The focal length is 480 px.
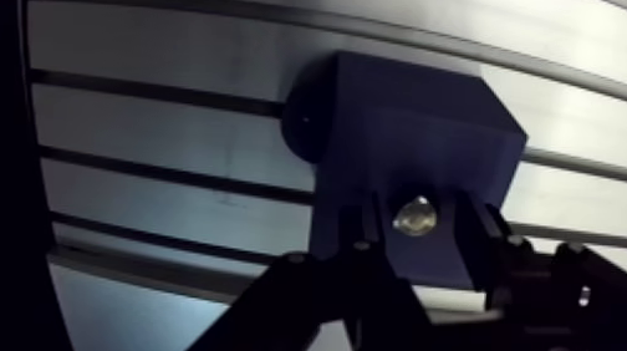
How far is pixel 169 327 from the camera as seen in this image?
1.038 ft

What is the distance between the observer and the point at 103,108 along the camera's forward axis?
0.817 ft

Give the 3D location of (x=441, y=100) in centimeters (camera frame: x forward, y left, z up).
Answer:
(18.5, -5.1, 3.0)

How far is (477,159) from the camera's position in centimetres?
17.1

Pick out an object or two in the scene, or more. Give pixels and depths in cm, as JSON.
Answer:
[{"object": "desk", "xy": [158, 143], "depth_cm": 25.8}, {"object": "blue block", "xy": [413, 112], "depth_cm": 16.6}]

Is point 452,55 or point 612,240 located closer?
point 452,55

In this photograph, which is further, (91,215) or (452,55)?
(91,215)

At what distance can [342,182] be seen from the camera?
0.178 m

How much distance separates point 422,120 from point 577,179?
150mm

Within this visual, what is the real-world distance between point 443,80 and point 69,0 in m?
0.198

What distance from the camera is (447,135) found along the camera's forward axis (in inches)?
6.61

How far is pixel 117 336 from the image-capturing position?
12.90 inches

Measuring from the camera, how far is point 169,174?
27.3 cm

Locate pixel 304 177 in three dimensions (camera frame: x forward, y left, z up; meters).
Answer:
(0.264, 0.005, -0.001)

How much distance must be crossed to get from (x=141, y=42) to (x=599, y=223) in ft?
0.964

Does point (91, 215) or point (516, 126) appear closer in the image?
point (516, 126)

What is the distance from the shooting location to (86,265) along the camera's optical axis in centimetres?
29.8

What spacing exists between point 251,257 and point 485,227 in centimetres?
18.3
